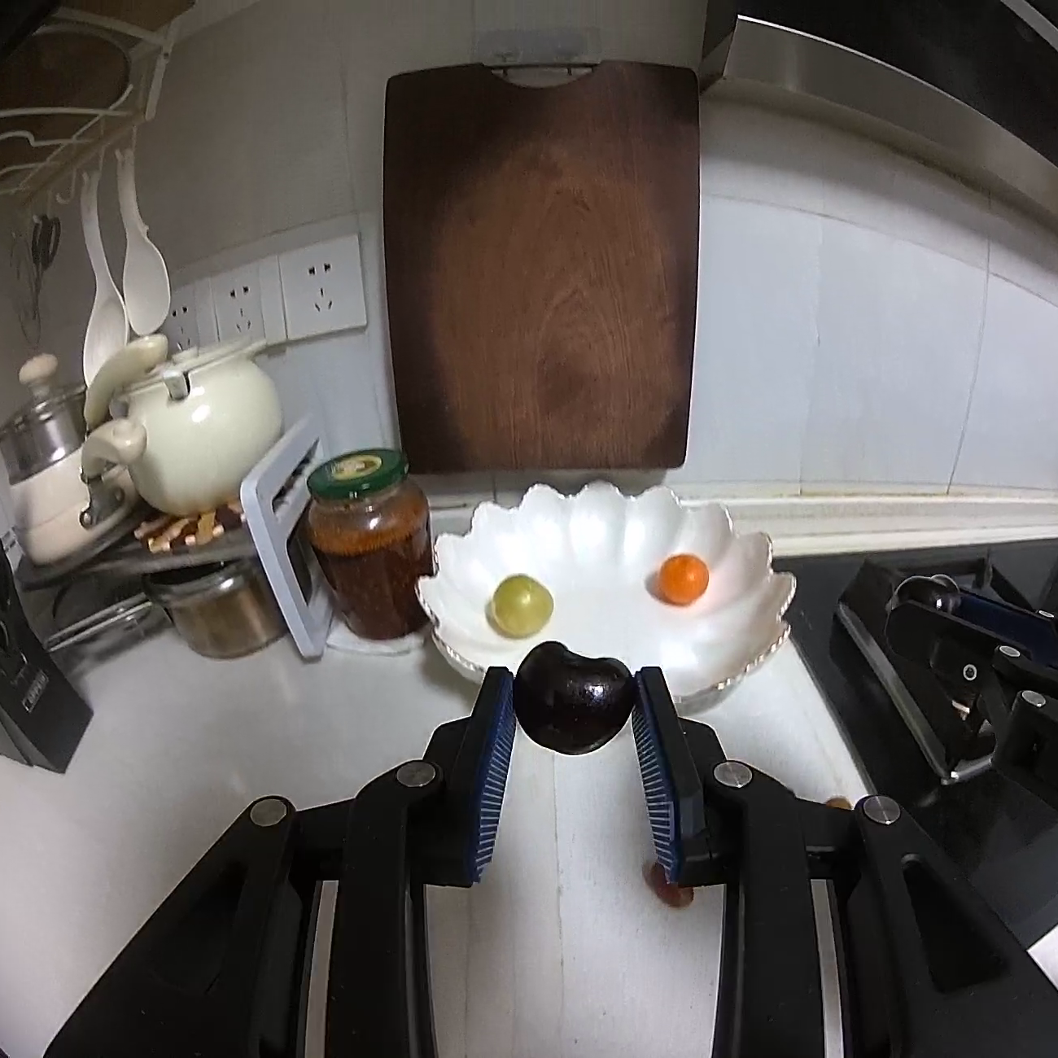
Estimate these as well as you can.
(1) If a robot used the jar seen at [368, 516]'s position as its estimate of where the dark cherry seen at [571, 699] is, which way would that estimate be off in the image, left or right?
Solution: left
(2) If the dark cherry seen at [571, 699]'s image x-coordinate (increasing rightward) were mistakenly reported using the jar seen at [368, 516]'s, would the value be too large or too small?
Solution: too small
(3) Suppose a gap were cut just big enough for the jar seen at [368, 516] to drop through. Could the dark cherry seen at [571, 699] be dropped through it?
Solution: yes
